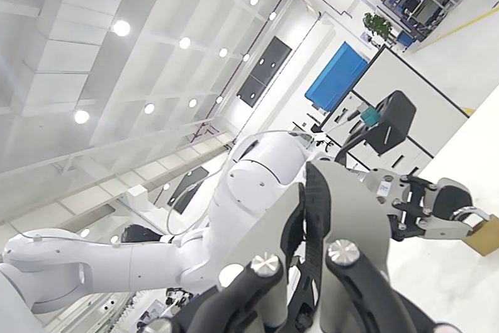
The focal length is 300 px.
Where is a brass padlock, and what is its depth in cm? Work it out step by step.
Pixel: (490, 237)
Opposite edges: (474, 249), (497, 217)
Size in the image = sqrt((497 - 474)^2 + (249 - 217)^2) = 39 px
True size ≈ 4.3 cm
Distance from the camera = focal length * true size / size in the image = 300 * 4.3 / 39 = 33.1 cm
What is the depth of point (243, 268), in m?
0.09
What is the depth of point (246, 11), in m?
5.73
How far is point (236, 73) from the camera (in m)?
6.24
